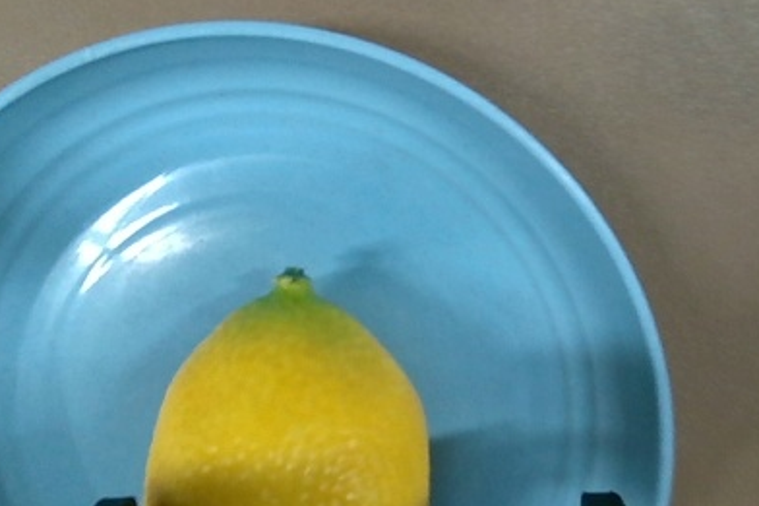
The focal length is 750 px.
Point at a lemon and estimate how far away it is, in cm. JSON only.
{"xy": [289, 450], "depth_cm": 14.2}
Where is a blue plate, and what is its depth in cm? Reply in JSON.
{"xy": [134, 189], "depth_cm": 18.4}
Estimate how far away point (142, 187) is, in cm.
18.4
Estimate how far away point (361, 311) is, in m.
0.188
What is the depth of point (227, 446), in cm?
14.3
